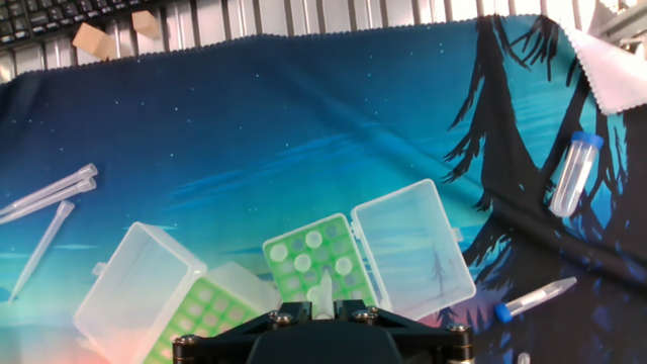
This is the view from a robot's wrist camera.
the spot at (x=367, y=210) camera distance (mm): 577
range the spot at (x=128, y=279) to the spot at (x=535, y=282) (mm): 510
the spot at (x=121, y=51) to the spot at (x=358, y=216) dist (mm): 370
